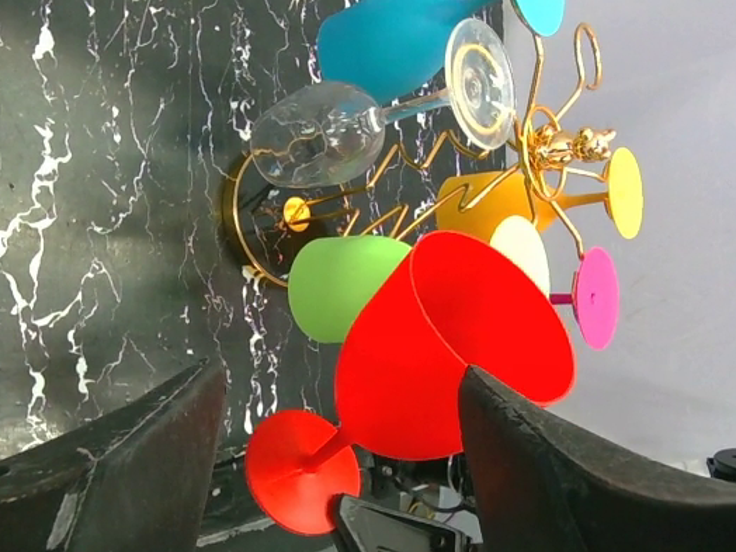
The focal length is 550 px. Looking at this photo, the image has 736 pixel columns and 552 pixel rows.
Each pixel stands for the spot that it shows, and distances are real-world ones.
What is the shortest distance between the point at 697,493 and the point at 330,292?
1.092 feet

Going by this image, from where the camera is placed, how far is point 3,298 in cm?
39.1

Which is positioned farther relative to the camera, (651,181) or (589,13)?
(589,13)

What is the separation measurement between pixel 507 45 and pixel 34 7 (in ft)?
2.513

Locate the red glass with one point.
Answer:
[454,347]

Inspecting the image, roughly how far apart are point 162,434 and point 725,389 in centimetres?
84.4

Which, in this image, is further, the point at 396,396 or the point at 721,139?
the point at 721,139

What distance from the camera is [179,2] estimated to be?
0.512 metres

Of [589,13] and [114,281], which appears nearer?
[114,281]

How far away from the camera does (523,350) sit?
250 mm

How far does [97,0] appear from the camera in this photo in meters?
0.457

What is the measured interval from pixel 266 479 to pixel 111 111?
1.115ft

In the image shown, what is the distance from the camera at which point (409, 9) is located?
40.7 cm

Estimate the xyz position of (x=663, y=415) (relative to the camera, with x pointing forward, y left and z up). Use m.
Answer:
(0.801, -0.428, -0.202)

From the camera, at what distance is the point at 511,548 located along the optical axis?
9.8cm

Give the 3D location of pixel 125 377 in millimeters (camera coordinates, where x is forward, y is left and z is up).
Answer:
(454, 205, -86)

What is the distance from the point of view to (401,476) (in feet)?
2.282

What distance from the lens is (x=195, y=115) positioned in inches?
20.41
